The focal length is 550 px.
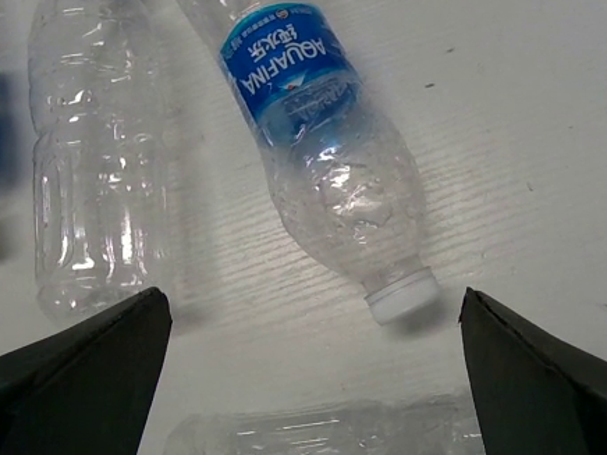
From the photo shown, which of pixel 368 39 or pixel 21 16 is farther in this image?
pixel 21 16

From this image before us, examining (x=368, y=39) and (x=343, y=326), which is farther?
(x=368, y=39)

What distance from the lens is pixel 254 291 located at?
0.943ft

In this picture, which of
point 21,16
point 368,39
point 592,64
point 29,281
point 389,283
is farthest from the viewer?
point 21,16

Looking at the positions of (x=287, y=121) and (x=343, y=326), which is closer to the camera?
(x=287, y=121)

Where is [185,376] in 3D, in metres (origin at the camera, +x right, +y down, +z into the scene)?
(-0.062, 0.078, 0.288)

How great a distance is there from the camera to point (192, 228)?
0.302 meters

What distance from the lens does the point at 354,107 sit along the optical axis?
0.784ft

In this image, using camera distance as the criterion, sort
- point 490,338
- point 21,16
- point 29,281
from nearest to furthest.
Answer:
point 490,338 < point 29,281 < point 21,16

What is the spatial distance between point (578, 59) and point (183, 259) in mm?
230

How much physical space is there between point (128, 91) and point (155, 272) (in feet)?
0.325

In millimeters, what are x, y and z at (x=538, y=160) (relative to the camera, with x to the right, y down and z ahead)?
(116, -33, 263)

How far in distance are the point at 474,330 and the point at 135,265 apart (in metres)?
0.206

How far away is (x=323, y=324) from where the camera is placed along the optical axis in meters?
0.275

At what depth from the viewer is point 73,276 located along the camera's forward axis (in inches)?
10.06

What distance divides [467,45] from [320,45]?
8.8cm

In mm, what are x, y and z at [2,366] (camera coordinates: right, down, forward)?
(-51, 23, 93)

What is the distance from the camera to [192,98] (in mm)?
317

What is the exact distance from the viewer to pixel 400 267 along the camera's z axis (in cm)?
23.1

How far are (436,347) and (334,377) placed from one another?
0.172 feet

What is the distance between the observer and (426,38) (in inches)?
11.35

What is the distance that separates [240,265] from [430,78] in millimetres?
140

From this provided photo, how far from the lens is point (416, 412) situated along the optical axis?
0.833 ft
